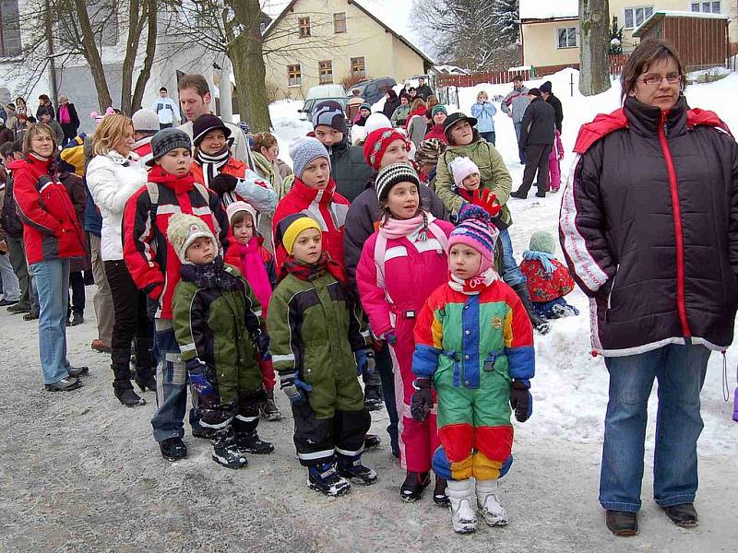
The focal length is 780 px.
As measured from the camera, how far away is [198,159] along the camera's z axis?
569 centimetres

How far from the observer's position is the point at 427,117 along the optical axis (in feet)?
41.4

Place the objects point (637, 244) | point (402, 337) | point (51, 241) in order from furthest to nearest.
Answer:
point (51, 241)
point (402, 337)
point (637, 244)

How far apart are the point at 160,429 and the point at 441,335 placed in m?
2.18

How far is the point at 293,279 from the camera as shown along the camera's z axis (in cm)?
438

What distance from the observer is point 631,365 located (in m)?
3.69

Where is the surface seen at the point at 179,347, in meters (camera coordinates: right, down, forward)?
(-1.18, 0.44, 4.84)

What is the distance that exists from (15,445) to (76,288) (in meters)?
3.79

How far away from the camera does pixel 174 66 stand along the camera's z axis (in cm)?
2906

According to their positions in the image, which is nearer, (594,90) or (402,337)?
(402,337)

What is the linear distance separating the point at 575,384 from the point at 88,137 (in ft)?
17.6

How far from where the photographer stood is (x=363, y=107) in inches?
616

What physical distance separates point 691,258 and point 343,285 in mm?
1877

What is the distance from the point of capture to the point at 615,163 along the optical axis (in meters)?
3.63

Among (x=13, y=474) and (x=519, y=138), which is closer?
(x=13, y=474)

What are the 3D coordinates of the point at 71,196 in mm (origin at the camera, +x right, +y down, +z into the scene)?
(-2841, -762, 7434)

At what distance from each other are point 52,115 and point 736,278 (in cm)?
2140

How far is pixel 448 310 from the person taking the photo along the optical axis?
152 inches

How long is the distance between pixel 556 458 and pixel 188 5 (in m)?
24.2

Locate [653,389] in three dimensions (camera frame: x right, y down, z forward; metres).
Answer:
(2.01, 0.80, 5.48)

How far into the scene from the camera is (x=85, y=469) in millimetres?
4973

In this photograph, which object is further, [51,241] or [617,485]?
[51,241]

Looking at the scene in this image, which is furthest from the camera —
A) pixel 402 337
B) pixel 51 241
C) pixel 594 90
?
pixel 594 90
